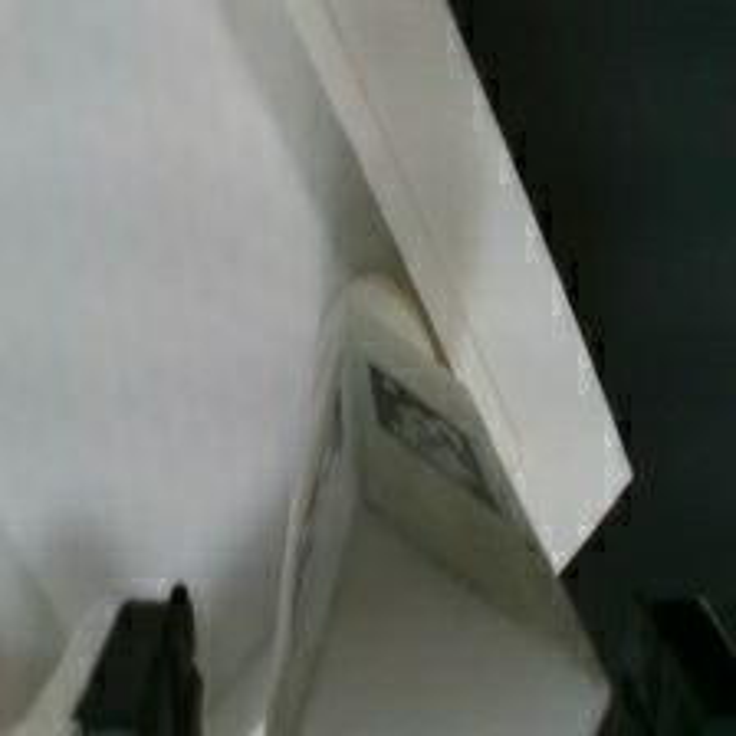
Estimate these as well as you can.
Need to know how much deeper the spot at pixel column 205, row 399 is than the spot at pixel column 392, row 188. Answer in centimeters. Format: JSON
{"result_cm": 3.3}
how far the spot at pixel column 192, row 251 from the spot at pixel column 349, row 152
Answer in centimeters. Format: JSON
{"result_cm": 4.7}
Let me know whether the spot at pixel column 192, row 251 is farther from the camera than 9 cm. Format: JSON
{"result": true}
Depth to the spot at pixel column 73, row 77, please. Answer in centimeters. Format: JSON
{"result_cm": 13.9}
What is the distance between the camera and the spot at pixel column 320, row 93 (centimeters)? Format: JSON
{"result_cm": 14.1}
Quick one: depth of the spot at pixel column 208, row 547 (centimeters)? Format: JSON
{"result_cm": 16.0}
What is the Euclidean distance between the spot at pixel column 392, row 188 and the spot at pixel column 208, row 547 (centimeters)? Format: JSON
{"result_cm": 8.7}
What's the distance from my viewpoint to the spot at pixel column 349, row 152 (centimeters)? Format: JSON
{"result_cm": 14.3}
